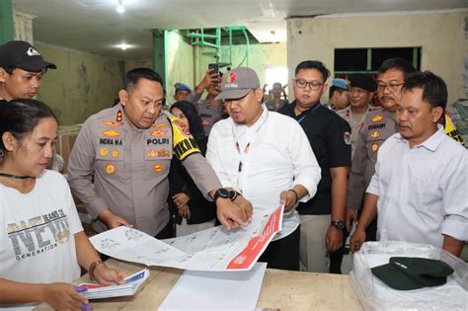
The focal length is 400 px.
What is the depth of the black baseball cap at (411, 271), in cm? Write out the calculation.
Opposite edges: (371, 271), (453, 271)
Physical size ≈ 22.1 cm
Size in the image = 453 - 371 = 82 px
Distance = focal length * physical size / size in the image = 400 * 22.1 / 82 = 107.8 cm
